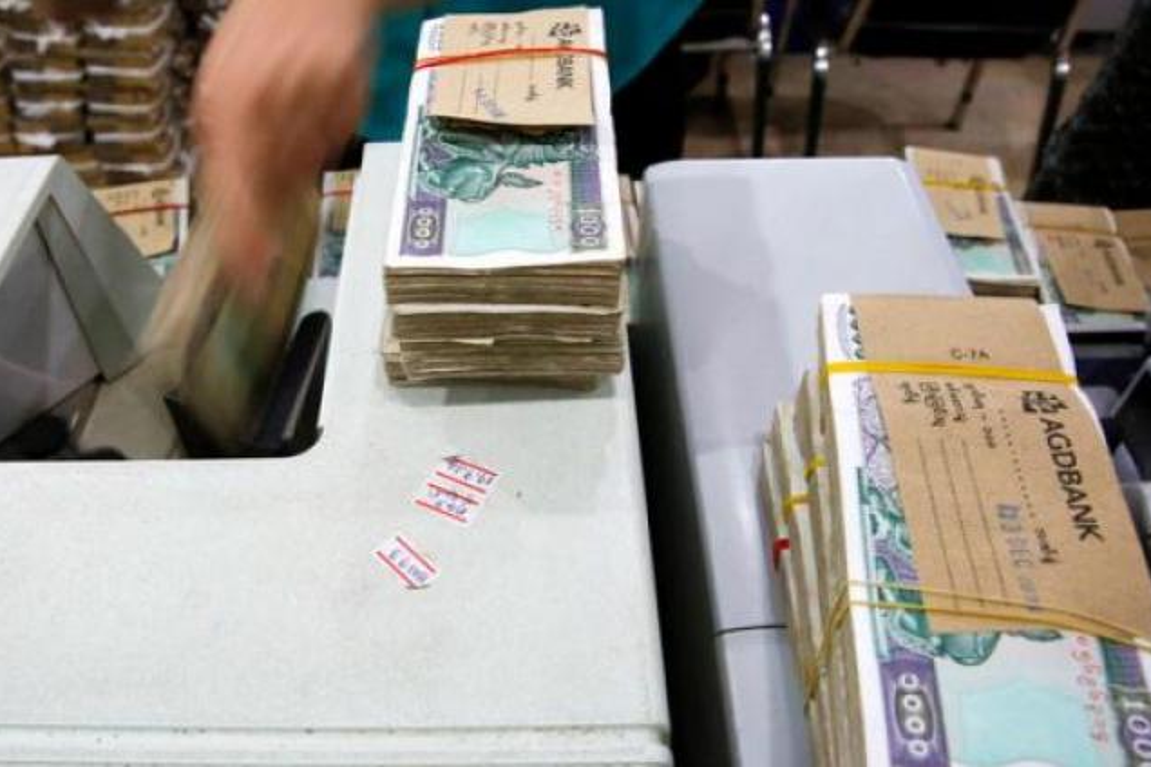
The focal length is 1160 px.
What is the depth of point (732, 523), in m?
0.368
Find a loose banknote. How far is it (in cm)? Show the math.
Location: (505, 185)
Edge pixels: (399, 183), (618, 187)
Span in the image = √((618 − 399)² + (187 − 183)²) = 219 px
Real span ≈ 6.6 cm
Depth = focal length × real span ÷ span in the image = 1160 × 6.6 ÷ 219 = 35.0 cm
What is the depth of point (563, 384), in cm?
36.2
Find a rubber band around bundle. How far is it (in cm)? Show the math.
Location: (970, 614)
Edge pixels: (826, 621), (1148, 639)
Span in the image = √((1148 − 826)² + (639 − 621)²) = 323 px
Real span ≈ 7.8 cm
Depth = focal length × real span ÷ span in the image = 1160 × 7.8 ÷ 323 = 28.0 cm
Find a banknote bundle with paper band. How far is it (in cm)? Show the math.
Location: (979, 221)
Edge pixels: (932, 149), (1028, 297)
Span in the image = √((1028 − 932)² + (297 − 149)²) = 176 px
Real span ≈ 9.8 cm
Depth = focal length × real span ÷ span in the image = 1160 × 9.8 ÷ 176 = 64.6 cm
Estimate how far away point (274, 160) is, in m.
0.376
